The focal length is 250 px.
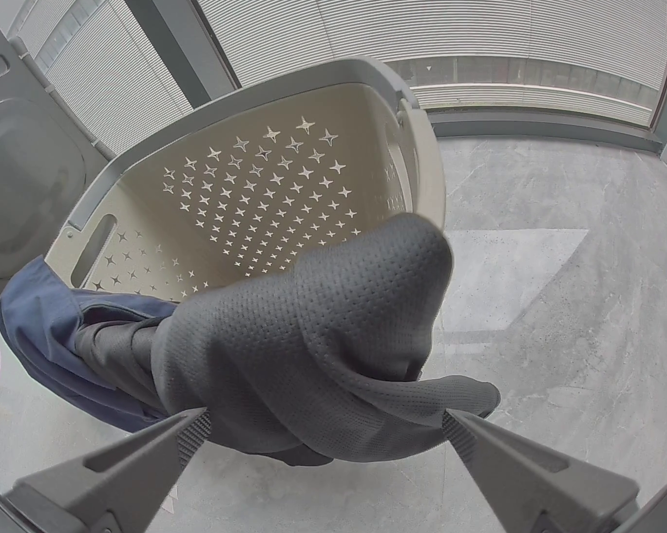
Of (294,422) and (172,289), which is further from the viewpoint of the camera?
(172,289)

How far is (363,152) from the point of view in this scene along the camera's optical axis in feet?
0.848

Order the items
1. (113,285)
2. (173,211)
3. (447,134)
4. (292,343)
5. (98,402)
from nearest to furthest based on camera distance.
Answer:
1. (292,343)
2. (98,402)
3. (113,285)
4. (173,211)
5. (447,134)

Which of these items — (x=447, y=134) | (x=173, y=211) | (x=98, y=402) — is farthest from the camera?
(x=447, y=134)

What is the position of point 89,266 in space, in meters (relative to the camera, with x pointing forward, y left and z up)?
(0.239, 0.309, 0.005)

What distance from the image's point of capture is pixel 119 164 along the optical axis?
10.42 inches

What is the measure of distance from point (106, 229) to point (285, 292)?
1.166 ft

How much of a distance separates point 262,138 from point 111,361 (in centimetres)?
26.0

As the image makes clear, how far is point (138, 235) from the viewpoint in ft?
1.015

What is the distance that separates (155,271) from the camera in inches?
13.19

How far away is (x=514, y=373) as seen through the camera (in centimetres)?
32.2

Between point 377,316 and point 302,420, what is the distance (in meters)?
0.050

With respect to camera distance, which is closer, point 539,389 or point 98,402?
point 98,402

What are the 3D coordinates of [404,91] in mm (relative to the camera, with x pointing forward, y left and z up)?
(129, -42, 102)

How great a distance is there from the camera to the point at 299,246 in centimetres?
42.4

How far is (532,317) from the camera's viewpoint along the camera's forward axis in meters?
0.358

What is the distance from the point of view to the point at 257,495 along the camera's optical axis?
30.1cm

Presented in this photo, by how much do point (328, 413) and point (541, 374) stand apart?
41.5cm

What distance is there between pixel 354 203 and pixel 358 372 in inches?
11.59

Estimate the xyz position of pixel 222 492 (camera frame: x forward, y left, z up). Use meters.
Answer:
(0.310, 0.187, -0.388)

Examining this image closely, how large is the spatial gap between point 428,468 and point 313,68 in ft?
1.633

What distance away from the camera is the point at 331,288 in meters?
0.062

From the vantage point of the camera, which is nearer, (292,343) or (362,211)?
(292,343)
